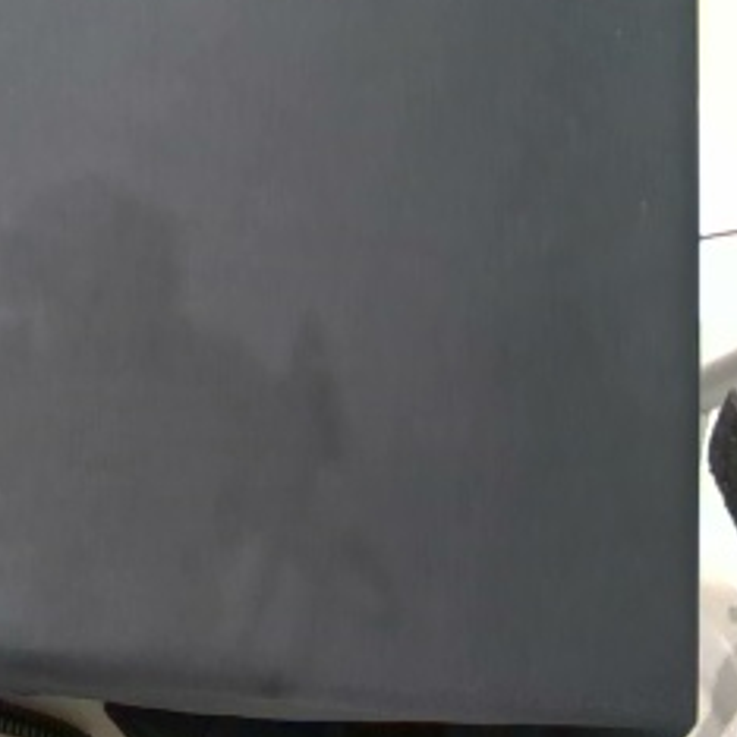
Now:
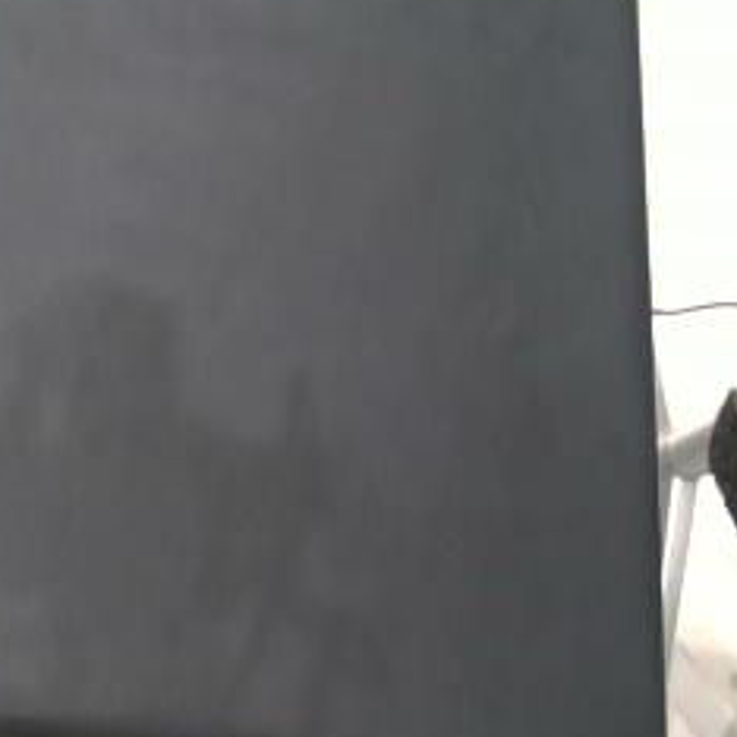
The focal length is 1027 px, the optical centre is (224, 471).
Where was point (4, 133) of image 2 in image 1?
[11, 20]
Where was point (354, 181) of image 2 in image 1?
[388, 83]
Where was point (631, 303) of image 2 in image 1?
[678, 224]
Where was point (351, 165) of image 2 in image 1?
[385, 65]
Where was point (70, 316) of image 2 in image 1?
[82, 223]
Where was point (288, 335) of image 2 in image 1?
[314, 249]
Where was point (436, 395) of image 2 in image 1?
[469, 317]
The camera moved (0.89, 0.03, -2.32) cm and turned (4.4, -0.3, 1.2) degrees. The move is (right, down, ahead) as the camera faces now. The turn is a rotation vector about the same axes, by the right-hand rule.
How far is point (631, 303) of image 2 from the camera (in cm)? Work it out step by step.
In image 1: (678, 224)
Lens distortion: small
With the camera's turn undone = (678, 224) rotated by (-4.4, 0.3, -1.2) degrees = (673, 296)
Shift in x = 673 - 631 = 42 px
Pixels from centre = 673 - 224 = 449 px
Depth = (focal length * move right - pixels from centre * move ahead) / shift = (1027 * 0.89 - 449 * (-2.32)) / 42 = (914.03 - (-1041.68)) / 42 = 1955.71 / 42 = 46.6 cm
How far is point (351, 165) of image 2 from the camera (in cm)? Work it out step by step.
In image 1: (385, 65)
Lens distortion: small
With the camera's turn undone = (385, 65) rotated by (-4.4, 0.3, -1.2) degrees = (379, 150)
Shift in x = 379 - 351 = 28 px
Pixels from centre = 379 - 224 = 155 px
Depth = (focal length * move right - pixels from centre * move ahead) / shift = (1027 * 0.89 - 155 * (-2.32)) / 28 = (914.03 - (-359.6)) / 28 = 1273.63 / 28 = 45.5 cm
